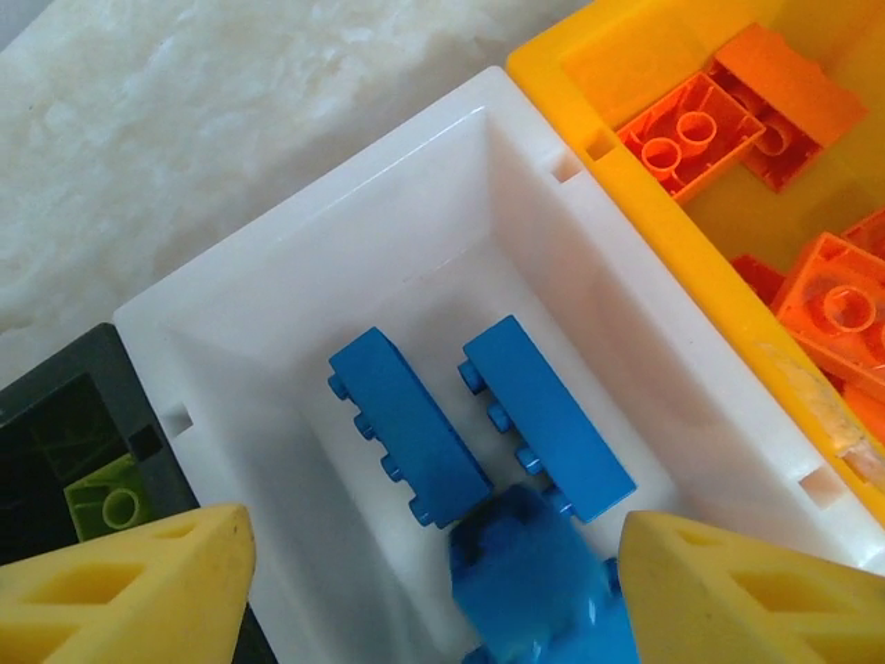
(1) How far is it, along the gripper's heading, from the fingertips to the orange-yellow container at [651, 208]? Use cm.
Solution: ~5.8 cm
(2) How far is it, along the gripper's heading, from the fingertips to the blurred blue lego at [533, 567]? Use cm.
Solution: ~3.3 cm
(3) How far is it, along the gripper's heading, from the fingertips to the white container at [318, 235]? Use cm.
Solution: ~7.3 cm
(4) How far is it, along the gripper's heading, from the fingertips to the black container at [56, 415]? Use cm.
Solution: ~5.1 cm
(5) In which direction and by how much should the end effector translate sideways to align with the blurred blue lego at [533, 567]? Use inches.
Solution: 1.0 in to the right
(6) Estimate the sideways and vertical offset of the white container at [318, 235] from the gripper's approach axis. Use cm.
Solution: 3.2 cm to the left, 3.2 cm up
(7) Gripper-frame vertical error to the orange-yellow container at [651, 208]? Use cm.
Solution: 4.3 cm up
